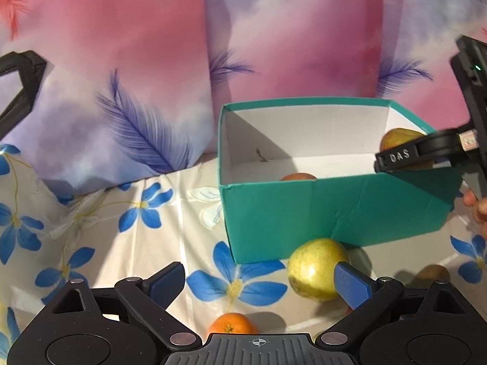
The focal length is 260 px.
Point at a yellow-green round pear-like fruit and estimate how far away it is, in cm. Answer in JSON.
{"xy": [314, 270], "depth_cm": 20.9}
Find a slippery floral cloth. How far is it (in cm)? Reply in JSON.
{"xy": [95, 223], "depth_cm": 33.7}
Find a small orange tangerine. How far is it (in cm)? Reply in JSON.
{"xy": [231, 322], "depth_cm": 19.1}
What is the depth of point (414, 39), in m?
0.394
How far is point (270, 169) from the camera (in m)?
0.407
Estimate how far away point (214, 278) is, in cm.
26.3
